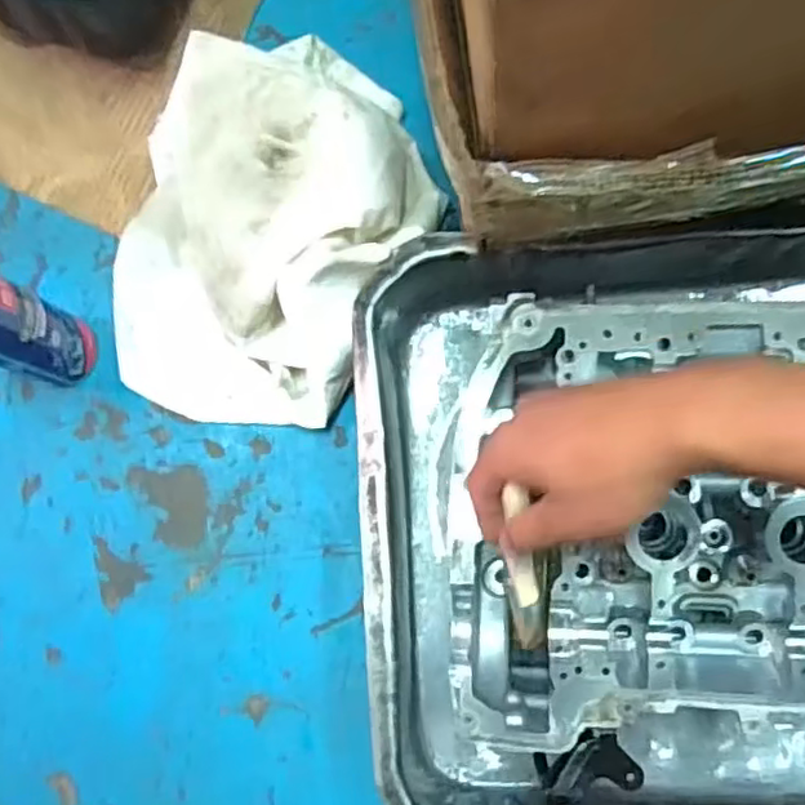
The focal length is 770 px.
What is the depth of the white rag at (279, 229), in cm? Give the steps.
Edge pixels: (312, 35), (312, 431)
Physical size ≈ 31.2 cm
Apparent size = 431 − 35 = 396 px
Depth = focal length × physical size ÷ apparent size = 770 × 31.2 ÷ 396 = 60.7 cm
